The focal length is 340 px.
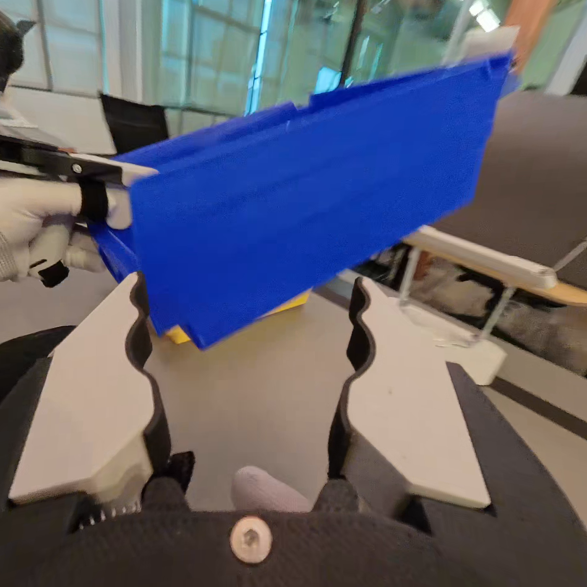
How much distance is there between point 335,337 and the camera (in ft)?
1.837

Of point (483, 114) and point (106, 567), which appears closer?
point (106, 567)

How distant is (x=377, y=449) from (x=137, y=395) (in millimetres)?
53

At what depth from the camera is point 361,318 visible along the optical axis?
4.21 inches

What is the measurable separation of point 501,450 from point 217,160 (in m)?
0.149

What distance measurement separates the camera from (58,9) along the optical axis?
12.455 feet

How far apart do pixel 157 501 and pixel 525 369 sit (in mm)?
692

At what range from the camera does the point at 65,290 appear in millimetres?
498

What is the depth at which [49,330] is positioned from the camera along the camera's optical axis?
388 mm

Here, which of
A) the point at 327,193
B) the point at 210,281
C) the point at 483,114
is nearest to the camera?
the point at 210,281

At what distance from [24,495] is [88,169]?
27.4cm

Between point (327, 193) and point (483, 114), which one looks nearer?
point (327, 193)

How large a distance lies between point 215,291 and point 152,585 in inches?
5.98

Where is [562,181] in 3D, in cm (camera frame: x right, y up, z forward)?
(37.6, 15.8, 54.7)

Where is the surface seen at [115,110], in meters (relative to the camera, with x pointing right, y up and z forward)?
(-0.701, 0.709, 1.267)

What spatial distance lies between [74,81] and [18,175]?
5.458 meters

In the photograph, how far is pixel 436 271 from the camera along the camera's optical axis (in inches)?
130.28

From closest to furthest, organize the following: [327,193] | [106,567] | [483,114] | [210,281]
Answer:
1. [106,567]
2. [210,281]
3. [327,193]
4. [483,114]

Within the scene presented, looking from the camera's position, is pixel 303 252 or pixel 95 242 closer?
pixel 303 252

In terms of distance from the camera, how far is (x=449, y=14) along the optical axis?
4218mm

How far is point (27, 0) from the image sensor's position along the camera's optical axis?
354.4 cm

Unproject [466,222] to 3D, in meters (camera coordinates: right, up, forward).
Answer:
(0.254, 0.104, 0.554)

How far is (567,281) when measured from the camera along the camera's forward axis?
479mm
